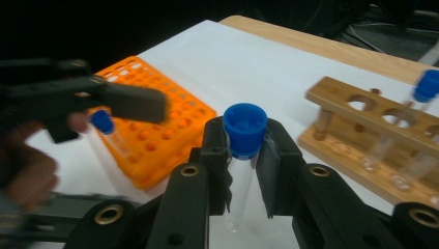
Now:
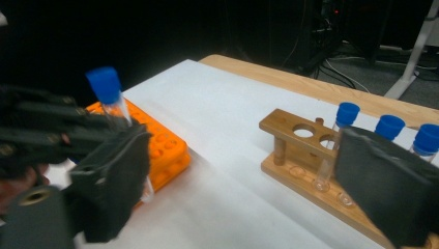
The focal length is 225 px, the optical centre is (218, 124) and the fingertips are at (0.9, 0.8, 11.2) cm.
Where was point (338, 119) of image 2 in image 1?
[417, 91]
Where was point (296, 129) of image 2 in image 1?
[350, 100]
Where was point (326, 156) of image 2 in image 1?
[394, 134]
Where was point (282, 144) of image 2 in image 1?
[327, 117]
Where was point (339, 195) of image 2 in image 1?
[390, 177]
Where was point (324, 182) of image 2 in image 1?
[374, 161]
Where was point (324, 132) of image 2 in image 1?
[388, 105]
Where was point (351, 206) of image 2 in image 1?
[406, 190]
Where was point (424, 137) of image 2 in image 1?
out of view
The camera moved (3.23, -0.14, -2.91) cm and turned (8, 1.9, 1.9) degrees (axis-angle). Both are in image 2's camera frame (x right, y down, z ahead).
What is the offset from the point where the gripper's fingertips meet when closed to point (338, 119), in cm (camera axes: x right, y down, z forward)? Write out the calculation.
Same point in image 1: (417, 91)
Lens distortion: small
With the camera's turn undone = (417, 91) rotated by (-8, -1.9, -1.9) degrees = (401, 117)
Disparity in x = 401 − 338 = 63 px
Pixels from centre = 401 − 218 = 183 px
Depth = (focal length × move right − pixels from centre × move ahead) ÷ disparity = (225 × 3.23 − 183 × (-2.91)) ÷ 63 = (726.75 − (-532.53)) ÷ 63 = 1259.28 ÷ 63 = 20.0 cm
Right of the camera = (x − centre x) × depth ÷ focal length = (338 − 218) × 20.0 ÷ 225 = 10.7 cm
Down from the camera = (y − centre y) × depth ÷ focal length = (119 − 124) × 20.0 ÷ 225 = -0.4 cm
Offset = (right, down, depth) − fingertips = (10.7, -0.4, 20.0) − (0.9, 0.8, 11.2) = (9.8, -1.2, 8.8) cm
Would the fingertips close on that exact spot? no
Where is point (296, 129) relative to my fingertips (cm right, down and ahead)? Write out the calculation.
Same point in image 1: (350, 100)
Lens distortion: small
With the camera's turn undone = (350, 100) rotated by (-8, -1.9, -1.9) degrees = (339, 128)
Disparity in x = 339 − 296 = 43 px
Pixels from centre = 339 − 218 = 121 px
Depth = (focal length × move right − pixels from centre × move ahead) ÷ disparity = (225 × 3.23 − 121 × (-2.91)) ÷ 43 = (726.75 − (-352.11)) ÷ 43 = 1078.86 ÷ 43 = 25.1 cm
Right of the camera = (x − centre x) × depth ÷ focal length = (296 − 218) × 25.1 ÷ 225 = 8.7 cm
Down from the camera = (y − centre y) × depth ÷ focal length = (129 − 124) × 25.1 ÷ 225 = 0.6 cm
Offset = (right, down, depth) − fingertips = (8.7, 0.6, 25.1) − (0.9, 0.8, 11.2) = (7.8, -0.2, 13.9) cm
Would the fingertips close on that exact spot? no
